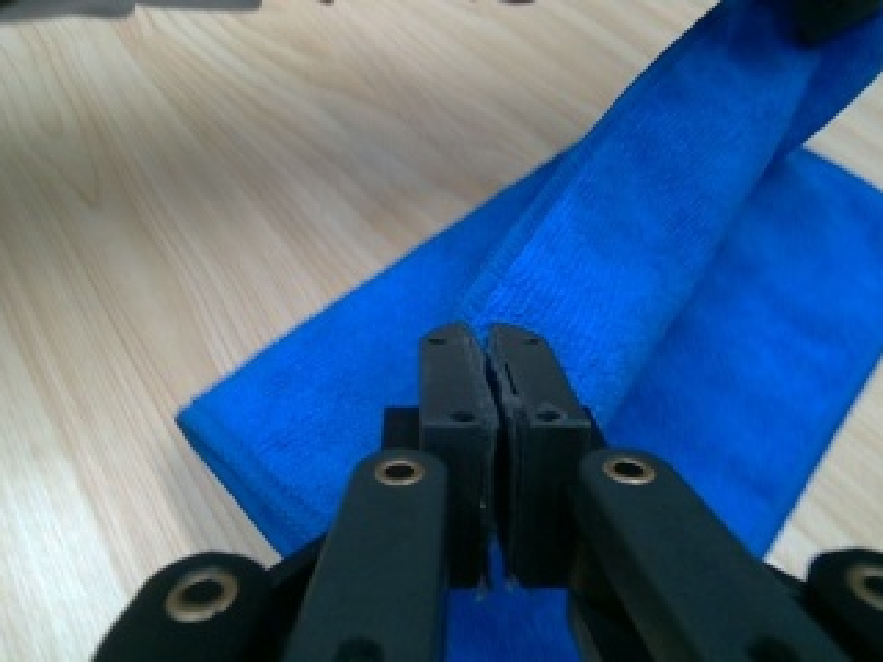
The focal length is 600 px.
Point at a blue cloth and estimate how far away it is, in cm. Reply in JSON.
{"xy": [644, 213], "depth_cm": 17.5}
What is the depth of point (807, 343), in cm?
21.9
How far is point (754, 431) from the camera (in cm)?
19.6
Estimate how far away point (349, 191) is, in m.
0.246
